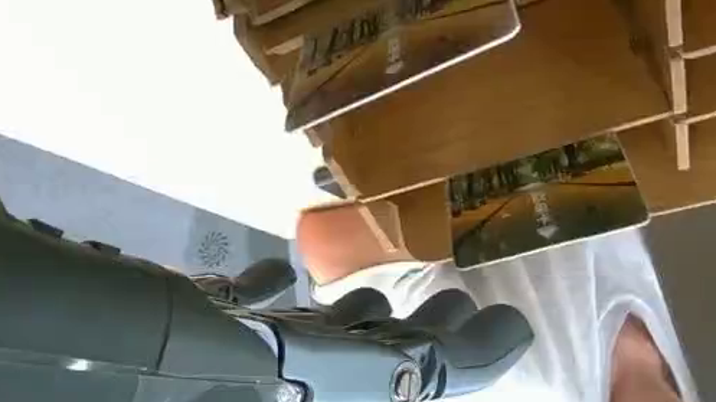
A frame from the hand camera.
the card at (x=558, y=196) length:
5.2 cm
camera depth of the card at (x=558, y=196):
17.5 cm
